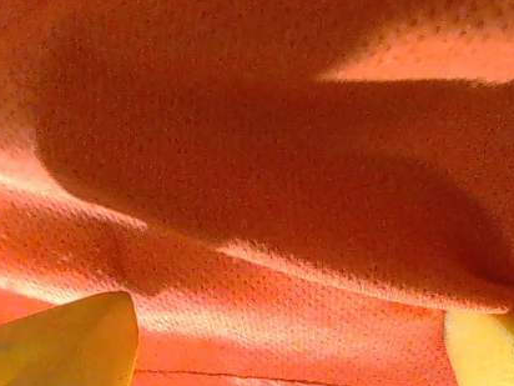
Taken left-right from the claw, the stitched sleeve cloth at (316, 90) is located 0.1 in right.
The depth of the stitched sleeve cloth at (316, 90) is 2.9 in.
The vertical component of the stitched sleeve cloth at (316, 90)'s offset from the gripper axis, in the wrist image, is 1.8 in up.
